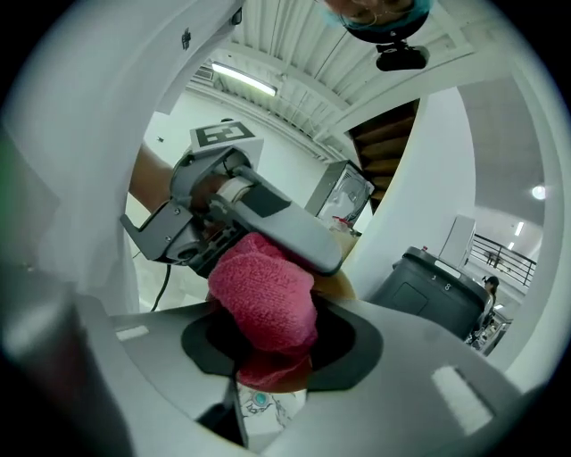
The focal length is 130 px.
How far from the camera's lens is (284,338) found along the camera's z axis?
61 millimetres

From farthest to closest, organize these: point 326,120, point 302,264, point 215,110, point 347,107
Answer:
point 215,110
point 326,120
point 347,107
point 302,264

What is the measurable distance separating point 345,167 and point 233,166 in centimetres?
171.1

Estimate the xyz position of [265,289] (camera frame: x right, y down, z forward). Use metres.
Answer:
(-0.010, 0.034, 0.069)

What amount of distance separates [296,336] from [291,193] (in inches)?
137.50

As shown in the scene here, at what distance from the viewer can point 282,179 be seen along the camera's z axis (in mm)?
3306

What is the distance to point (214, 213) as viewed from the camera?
0.371ft

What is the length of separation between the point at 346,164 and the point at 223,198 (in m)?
1.750

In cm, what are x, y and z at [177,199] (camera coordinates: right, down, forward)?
(-8.4, -2.2, 8.8)

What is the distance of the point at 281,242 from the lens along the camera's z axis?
0.079 metres

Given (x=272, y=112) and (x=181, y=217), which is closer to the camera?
(x=181, y=217)

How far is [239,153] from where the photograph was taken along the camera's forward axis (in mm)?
98

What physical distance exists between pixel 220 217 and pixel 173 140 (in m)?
4.077

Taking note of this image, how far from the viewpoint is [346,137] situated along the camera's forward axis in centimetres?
194.2

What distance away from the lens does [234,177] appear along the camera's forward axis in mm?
110

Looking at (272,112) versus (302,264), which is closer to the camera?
(302,264)

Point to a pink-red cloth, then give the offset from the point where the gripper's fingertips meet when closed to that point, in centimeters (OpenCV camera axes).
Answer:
[263,295], offset (-0.4, -1.6, -3.9)

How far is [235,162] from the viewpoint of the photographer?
10.5 centimetres
